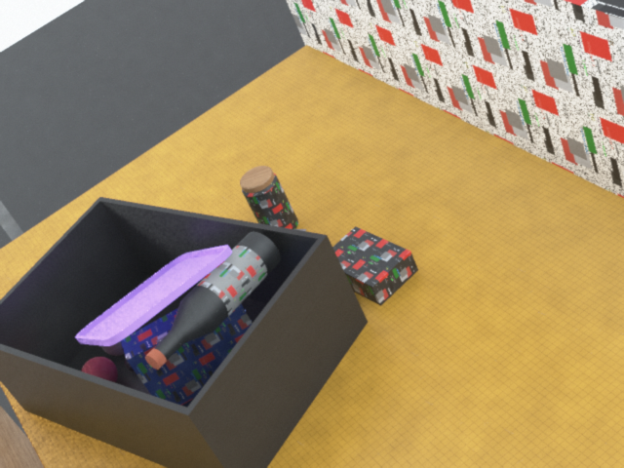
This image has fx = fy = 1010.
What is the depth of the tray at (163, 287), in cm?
178.5
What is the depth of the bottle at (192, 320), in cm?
178.6
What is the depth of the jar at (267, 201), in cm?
207.6
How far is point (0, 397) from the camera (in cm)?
356.5
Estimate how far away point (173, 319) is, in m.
1.81
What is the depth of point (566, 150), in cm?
192.3
